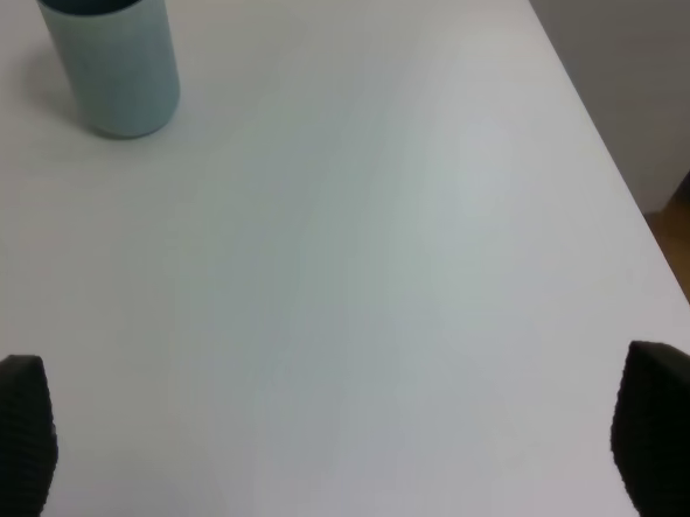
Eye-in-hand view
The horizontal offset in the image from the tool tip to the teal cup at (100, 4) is 128 mm to the left.
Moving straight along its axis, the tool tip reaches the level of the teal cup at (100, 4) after 375 mm.
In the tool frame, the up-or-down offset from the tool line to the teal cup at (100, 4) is 36 mm up.
